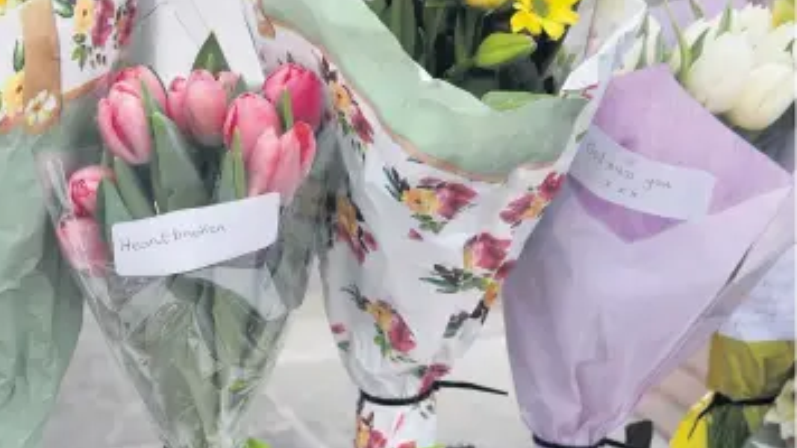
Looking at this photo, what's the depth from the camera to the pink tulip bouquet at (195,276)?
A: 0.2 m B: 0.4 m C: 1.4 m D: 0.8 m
C: 1.4 m
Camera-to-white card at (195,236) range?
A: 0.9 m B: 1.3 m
B: 1.3 m
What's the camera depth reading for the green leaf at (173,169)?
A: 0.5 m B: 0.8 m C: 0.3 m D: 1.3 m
D: 1.3 m
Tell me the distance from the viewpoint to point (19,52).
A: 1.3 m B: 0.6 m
A: 1.3 m
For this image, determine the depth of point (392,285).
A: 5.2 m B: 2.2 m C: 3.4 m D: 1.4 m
D: 1.4 m
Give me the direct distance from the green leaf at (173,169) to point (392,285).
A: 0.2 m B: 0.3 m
A: 0.2 m
